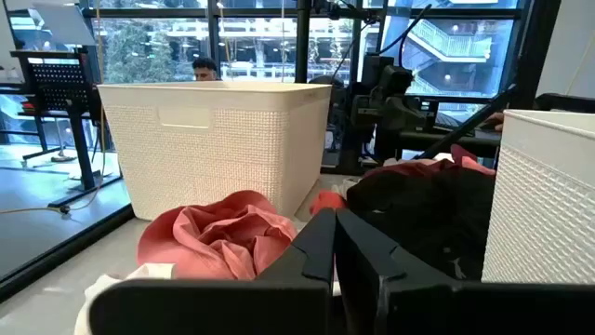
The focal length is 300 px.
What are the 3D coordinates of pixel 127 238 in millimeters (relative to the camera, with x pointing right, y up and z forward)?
(-256, -102, 444)

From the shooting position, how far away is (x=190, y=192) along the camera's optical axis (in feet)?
1.52

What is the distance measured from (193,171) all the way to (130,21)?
3.46m

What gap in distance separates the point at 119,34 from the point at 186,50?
2.478 ft

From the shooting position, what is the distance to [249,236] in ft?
1.01

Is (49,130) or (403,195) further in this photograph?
(49,130)

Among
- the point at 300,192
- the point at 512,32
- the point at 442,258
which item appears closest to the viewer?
the point at 442,258

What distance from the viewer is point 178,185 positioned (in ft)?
1.52

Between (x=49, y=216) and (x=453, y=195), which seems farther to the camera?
(x=49, y=216)

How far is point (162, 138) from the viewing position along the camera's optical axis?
43.6 cm

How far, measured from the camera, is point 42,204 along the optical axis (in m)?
2.49

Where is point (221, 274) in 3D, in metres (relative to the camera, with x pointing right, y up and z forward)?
(-0.068, -0.090, 0.258)

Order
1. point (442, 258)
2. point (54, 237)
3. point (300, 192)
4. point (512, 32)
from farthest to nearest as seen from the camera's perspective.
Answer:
point (512, 32)
point (54, 237)
point (300, 192)
point (442, 258)

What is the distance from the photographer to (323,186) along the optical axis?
0.64 metres

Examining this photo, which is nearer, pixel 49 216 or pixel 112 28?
pixel 49 216

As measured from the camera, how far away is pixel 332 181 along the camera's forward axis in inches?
26.17

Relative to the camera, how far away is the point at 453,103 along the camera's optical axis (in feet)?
9.49

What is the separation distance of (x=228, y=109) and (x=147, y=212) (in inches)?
9.54

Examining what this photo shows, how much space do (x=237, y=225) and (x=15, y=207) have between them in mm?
3090

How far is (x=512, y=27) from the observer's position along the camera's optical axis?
2.65m

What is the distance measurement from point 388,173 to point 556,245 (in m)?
0.30

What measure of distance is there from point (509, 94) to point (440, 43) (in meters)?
2.55

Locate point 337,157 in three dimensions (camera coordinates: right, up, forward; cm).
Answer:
(9.9, 3.3, 79.6)
